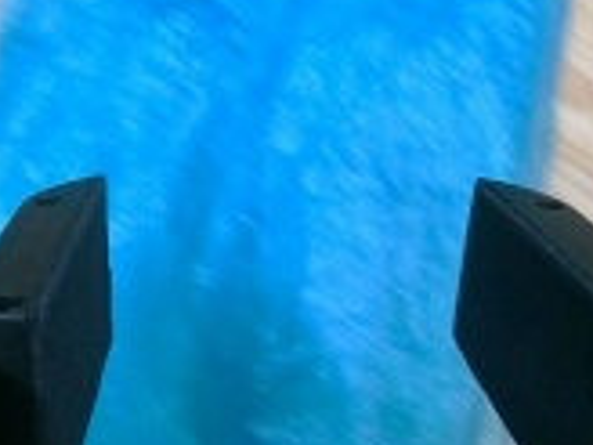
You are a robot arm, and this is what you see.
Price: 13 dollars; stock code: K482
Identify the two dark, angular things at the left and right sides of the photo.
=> Gripper fingers
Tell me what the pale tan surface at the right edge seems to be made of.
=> Probably wood
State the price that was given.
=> The price given is 13 dollars.
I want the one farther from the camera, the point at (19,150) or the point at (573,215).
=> point at (19,150)
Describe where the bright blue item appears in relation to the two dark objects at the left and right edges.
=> The bright blue item appears between and behind the two dark objects.
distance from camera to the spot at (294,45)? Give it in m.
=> 0.164
